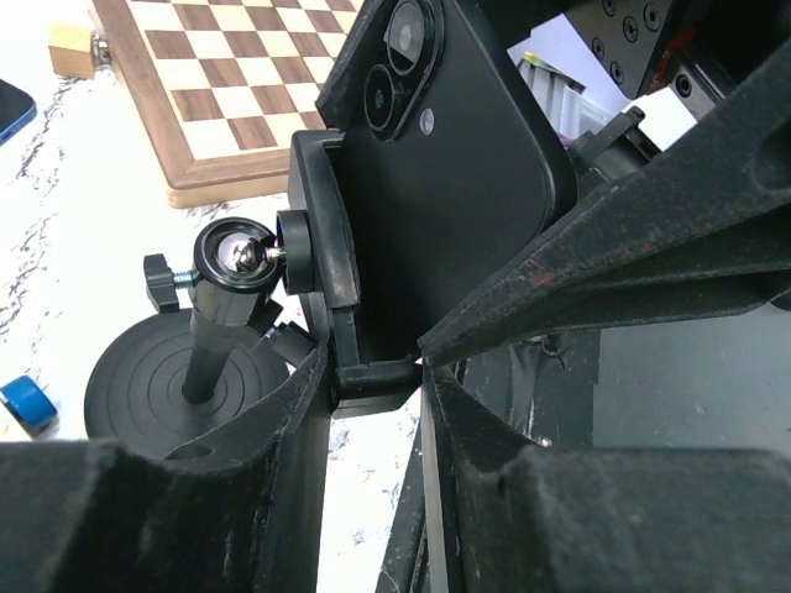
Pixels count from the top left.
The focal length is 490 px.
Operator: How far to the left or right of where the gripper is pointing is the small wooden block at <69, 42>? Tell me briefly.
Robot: About 22.2 cm to the left.
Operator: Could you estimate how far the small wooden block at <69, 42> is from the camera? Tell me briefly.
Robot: 33.2 cm from the camera.
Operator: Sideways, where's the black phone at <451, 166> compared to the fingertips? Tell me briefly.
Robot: My estimate is 1.8 cm to the right.
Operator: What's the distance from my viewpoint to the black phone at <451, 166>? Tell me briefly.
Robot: 10.9 cm.
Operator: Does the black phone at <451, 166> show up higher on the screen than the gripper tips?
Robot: Yes.
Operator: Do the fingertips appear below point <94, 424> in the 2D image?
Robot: No.
